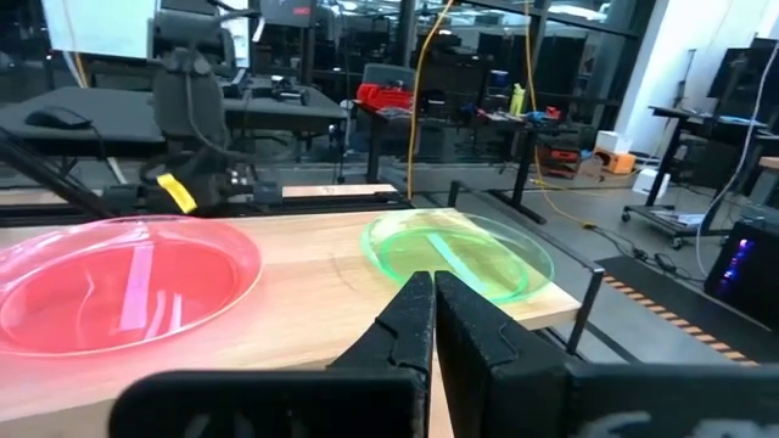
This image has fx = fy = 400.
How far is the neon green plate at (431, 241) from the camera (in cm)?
32.4
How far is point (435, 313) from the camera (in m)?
0.082
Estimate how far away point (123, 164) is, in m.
0.836
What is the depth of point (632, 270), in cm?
245.0
